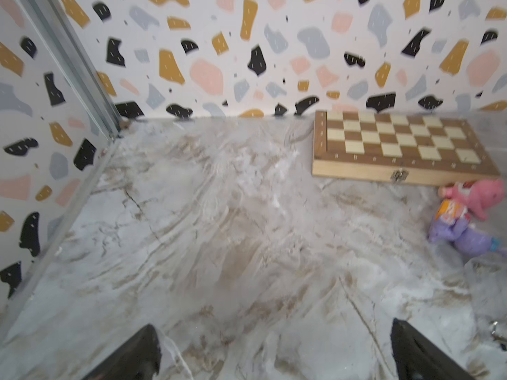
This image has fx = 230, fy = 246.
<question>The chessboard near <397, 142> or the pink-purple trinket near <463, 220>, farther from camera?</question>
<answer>The chessboard</answer>
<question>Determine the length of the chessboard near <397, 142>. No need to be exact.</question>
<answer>24 cm</answer>
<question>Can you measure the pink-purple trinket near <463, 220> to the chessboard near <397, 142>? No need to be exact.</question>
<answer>13 cm</answer>
